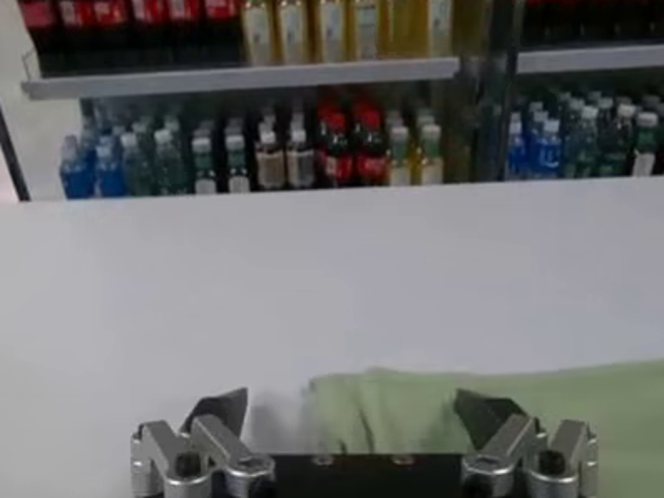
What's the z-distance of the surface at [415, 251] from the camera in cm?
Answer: 33.5 cm.
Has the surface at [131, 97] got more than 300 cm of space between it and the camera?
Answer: No.
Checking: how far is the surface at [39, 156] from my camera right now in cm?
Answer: 132.5 cm.
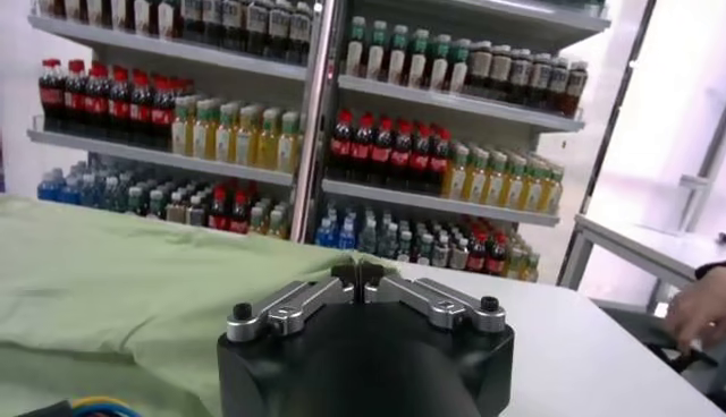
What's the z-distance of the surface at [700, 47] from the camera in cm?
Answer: 182.7 cm.
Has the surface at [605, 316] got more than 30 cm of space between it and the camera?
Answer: Yes.
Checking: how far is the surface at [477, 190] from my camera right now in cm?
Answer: 136.5 cm.
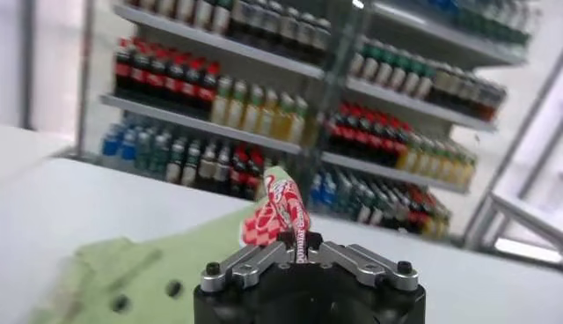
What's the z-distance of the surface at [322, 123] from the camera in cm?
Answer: 125.4 cm.
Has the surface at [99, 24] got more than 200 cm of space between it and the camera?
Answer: No.
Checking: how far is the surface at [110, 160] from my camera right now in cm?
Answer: 131.5 cm.
